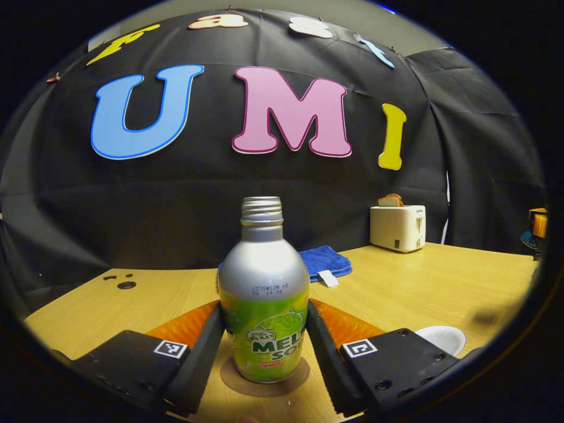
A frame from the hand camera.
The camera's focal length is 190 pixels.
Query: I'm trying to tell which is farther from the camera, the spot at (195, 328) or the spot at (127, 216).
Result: spot at (127, 216)
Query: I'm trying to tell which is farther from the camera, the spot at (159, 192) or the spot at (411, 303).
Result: spot at (159, 192)
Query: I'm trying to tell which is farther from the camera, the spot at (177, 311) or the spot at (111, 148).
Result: spot at (111, 148)
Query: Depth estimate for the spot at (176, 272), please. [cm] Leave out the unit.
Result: 39.5
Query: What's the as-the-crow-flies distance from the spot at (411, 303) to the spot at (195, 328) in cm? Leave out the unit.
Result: 32.1
